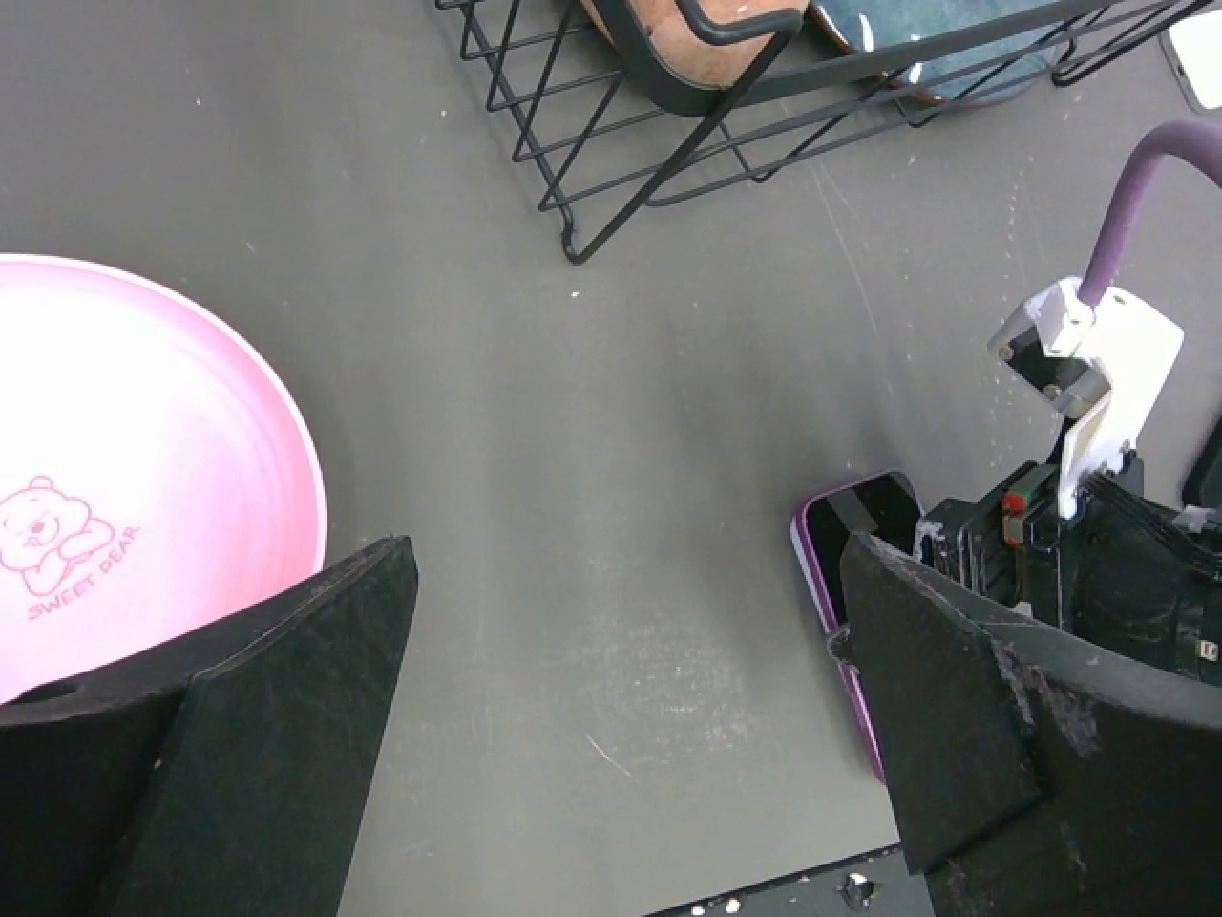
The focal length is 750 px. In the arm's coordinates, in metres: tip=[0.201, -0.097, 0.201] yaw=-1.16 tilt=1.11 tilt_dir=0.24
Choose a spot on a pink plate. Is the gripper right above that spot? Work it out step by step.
Pink plate: pixel (163, 505)
Spot straight below the gripper: (486, 591)
Error right in the picture ≈ -0.127 m
Error up in the picture ≈ 0.030 m
Picture right, in the arm's axes = (cos(yaw), sin(yaw)) = (cos(-1.16), sin(-1.16)) = (0.399, -0.917)
Picture up, in the arm's axes = (-sin(yaw), cos(yaw)) = (0.917, 0.399)
Move = error right × picture right + error up × picture up = -0.127 × (0.399, -0.917) + 0.030 × (0.917, 0.399) = (-0.023, 0.128) m
Target = tip + move = (0.201, -0.097) + (-0.023, 0.128) = (0.178, 0.031) m
Length of the move = √((-0.023)² + 0.128²) = 0.130 m
Lined up (within 0.02 m)? 0.130 ≥ 0.02, so no
